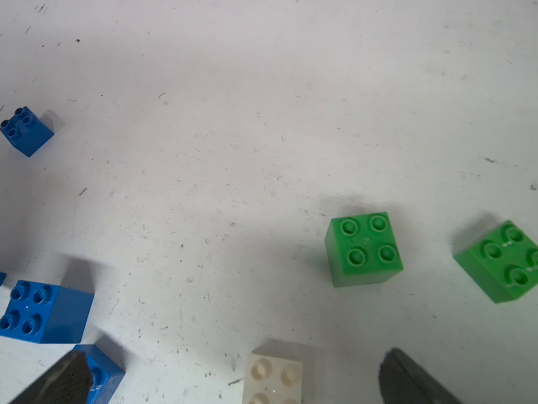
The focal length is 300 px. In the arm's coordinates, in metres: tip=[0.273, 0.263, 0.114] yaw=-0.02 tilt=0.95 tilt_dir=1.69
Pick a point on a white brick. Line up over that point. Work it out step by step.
White brick: pixel (273, 393)
Spot straight below the gripper: (264, 362)
Error right in the image ≈ 0.004 m
Error up in the image ≈ -0.014 m
Image right, in the arm's axes = (cos(yaw), sin(yaw)) = (cos(-0.02), sin(-0.02)) = (1.000, -0.020)
Image up, in the arm's axes = (-sin(yaw), cos(yaw)) = (0.020, 1.000)
Move = error right × image right + error up × image up = 0.004 × (1.000, -0.020) + (-0.014) × (0.020, 1.000) = (0.004, -0.014) m
Target = tip + move = (0.273, 0.263) + (0.004, -0.014) = (0.277, 0.249) m
Length of the move = √(0.004² + (-0.014)²) = 0.015 m
Lined up to begin with (within 0.02 m)? 0.015 < 0.02, so yes
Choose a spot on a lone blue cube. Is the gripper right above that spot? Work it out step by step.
Lone blue cube: pixel (25, 131)
Spot straight below the gripper: (264, 362)
Error right in the image ≈ -0.214 m
Error up in the image ≈ 0.174 m
Image right, in the arm's axes = (cos(yaw), sin(yaw)) = (cos(-0.02), sin(-0.02)) = (1.000, -0.020)
Image up, in the arm's axes = (-sin(yaw), cos(yaw)) = (0.020, 1.000)
Move = error right × image right + error up × image up = -0.214 × (1.000, -0.020) + 0.174 × (0.020, 1.000) = (-0.211, 0.178) m
Target = tip + move = (0.273, 0.263) + (-0.211, 0.178) = (0.062, 0.441) m
Length of the move = √((-0.211)² + 0.178²) = 0.276 m
Lined up (within 0.02 m)? 0.276 ≥ 0.02, so no
